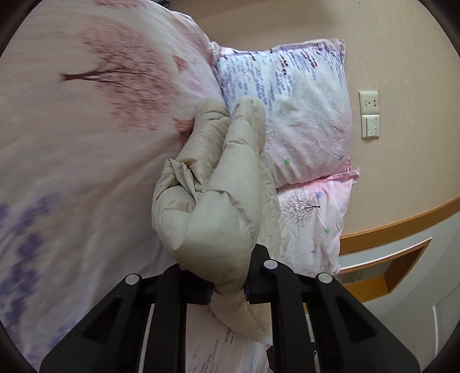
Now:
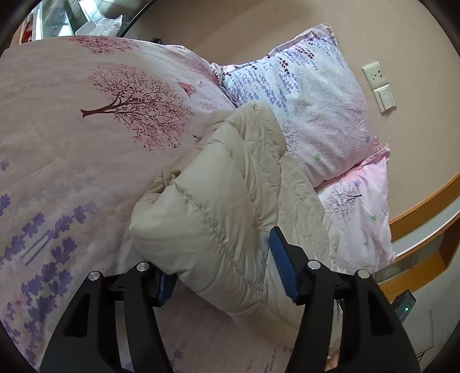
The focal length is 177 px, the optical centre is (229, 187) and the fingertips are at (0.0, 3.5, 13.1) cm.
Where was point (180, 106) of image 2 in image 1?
[168, 83]
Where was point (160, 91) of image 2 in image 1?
[152, 62]
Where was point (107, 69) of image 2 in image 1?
[102, 26]
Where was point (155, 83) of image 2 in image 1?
[148, 52]
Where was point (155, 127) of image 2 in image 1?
[137, 103]
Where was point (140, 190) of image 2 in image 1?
[110, 179]
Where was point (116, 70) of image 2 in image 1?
[112, 29]
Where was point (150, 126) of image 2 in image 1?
[131, 102]
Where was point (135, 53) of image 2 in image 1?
[139, 13]
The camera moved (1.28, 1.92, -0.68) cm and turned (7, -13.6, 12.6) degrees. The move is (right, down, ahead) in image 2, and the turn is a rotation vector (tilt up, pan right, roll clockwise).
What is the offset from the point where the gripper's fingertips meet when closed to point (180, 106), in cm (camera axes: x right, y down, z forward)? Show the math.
Same point in image 1: (168, 83)
Lens distortion: too large to triangulate
Depth: about 20.7 cm
Right of the camera: about -6.4 cm
Down from the camera: about -10.6 cm
Offset = (right, down, depth) - fingertips = (-6.4, -10.6, 20.7) - (0.0, 3.5, 13.1) = (-6.4, -14.1, 7.6) cm
Between the fingers? no
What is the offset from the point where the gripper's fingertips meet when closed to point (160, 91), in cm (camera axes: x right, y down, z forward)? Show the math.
Same point in image 1: (152, 62)
Lens distortion: too large to triangulate
Depth: about 18.5 cm
Right of the camera: about -8.6 cm
Down from the camera: about -12.1 cm
Offset = (right, down, depth) - fingertips = (-8.6, -12.1, 18.5) - (0.0, 3.5, 13.1) = (-8.6, -15.6, 5.4) cm
Between the fingers? no
